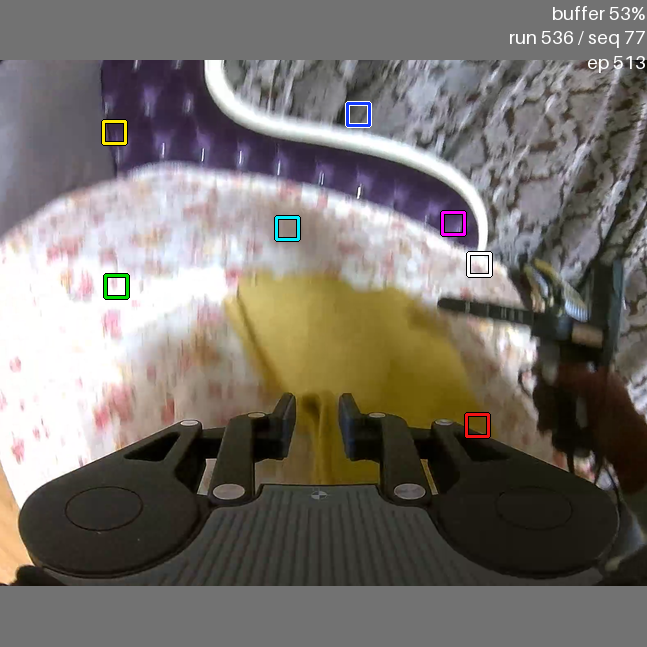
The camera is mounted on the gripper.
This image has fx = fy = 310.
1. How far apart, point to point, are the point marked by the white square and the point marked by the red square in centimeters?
59.9 centimeters
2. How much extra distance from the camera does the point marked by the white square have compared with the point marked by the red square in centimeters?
47.3 centimeters
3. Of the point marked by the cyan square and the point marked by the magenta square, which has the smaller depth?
the point marked by the cyan square
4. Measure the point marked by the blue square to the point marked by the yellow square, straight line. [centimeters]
56.5 centimeters
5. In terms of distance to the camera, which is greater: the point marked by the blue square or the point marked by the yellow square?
the point marked by the blue square
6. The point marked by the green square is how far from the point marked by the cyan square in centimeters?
27.2 centimeters
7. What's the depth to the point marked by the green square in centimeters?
26.8 centimeters
